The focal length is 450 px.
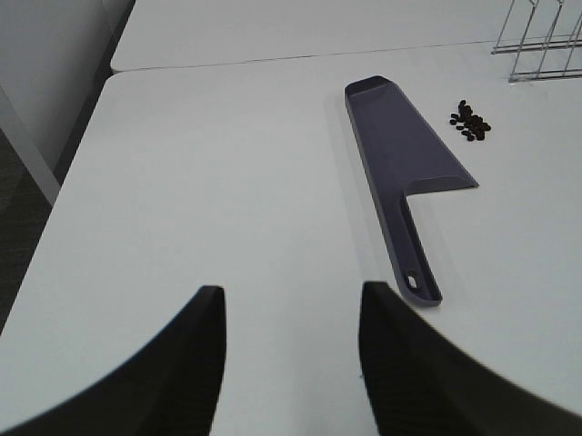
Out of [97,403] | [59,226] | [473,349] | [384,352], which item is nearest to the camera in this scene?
[97,403]

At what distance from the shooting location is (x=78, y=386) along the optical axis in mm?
358

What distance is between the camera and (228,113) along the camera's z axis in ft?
1.93

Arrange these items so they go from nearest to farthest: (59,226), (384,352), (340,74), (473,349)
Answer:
(384,352), (473,349), (59,226), (340,74)

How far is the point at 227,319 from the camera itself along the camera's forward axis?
0.39m

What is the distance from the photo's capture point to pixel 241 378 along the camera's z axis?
1.160ft

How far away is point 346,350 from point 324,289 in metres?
0.06

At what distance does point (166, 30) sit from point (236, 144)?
1.120 feet

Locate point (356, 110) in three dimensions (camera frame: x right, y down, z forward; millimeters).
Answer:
(87, -113, 578)

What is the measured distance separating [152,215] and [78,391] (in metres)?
0.18

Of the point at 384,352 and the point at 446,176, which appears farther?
the point at 446,176

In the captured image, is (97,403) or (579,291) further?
(579,291)

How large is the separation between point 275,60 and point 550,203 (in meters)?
0.41

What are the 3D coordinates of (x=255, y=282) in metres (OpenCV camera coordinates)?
(-0.032, 0.078, 0.410)

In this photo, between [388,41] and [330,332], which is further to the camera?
[388,41]

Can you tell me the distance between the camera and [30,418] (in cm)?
34.5

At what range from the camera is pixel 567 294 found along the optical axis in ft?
1.27

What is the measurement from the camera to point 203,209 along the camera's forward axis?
47.6 centimetres

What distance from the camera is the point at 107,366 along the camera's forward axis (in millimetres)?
368

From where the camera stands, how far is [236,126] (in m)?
0.57

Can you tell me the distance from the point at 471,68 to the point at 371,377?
0.60m

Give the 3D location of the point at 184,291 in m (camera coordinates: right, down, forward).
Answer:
(-0.096, 0.085, 0.410)

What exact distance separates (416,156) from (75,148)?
0.48 m
